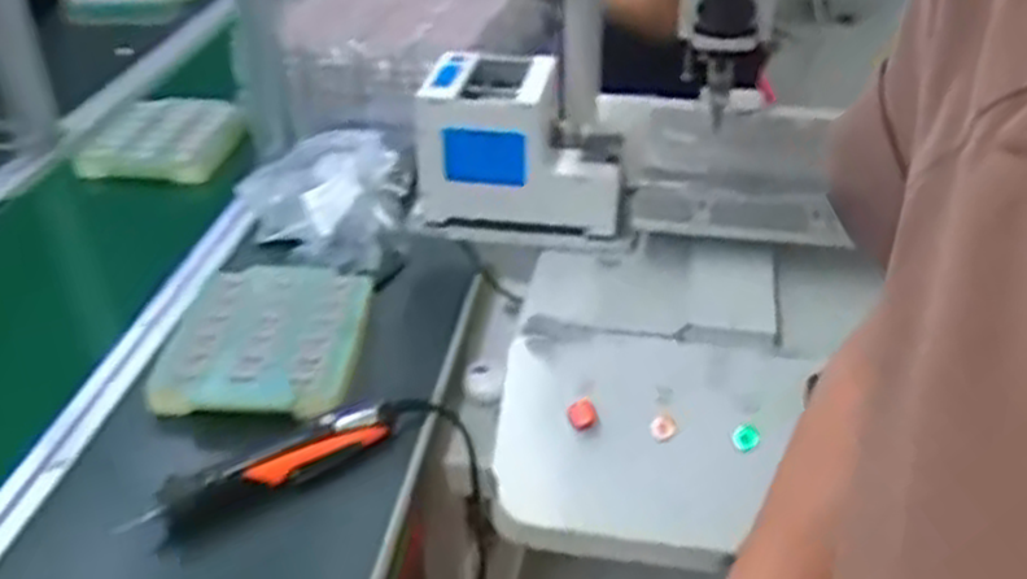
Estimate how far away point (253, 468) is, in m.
0.848
